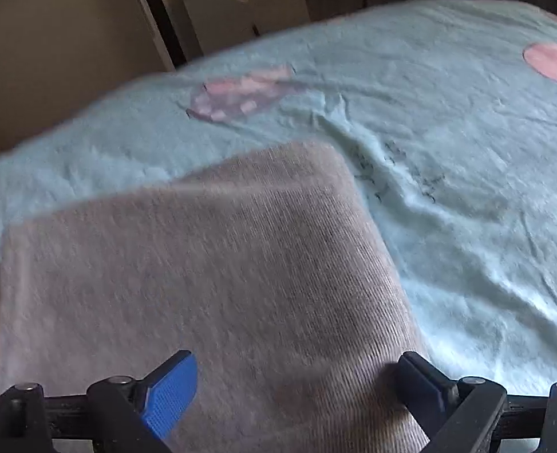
Q1. Please tell me the depth of the surface at <51, 276> as seen from the camera. Give it in millimetres. Roughly is fine.
A1. 240

Q2. Please tell me the depth of the surface at <493, 35> as seen from the camera. Give it in millimetres. Roughly is fine.
A2. 425

Q3. Please tell me the depth of the surface at <7, 35> as seen from the camera. Give it in millimetres. Roughly is fine.
A3. 1508

Q4. Please tell me the depth of the surface at <431, 382> as seen from the camera. Give it in millimetres. Roughly is fine.
A4. 102

Q5. Please tell me the depth of the surface at <394, 107> as seen from the camera. Give it in millimetres. Roughly is fine.
A5. 354

Q6. Please tell me the depth of the surface at <486, 65> as seen from the camera. Give it in millimetres. Roughly is fine.
A6. 372

Q7. Distance, the surface at <51, 276> to the surface at <486, 65>? Give it in millimetres. Roughly is fine.
A7. 421

Q8. What's the camera depth reading for the surface at <214, 181>? Give it in millimetres. Roughly is fine.
A8. 270

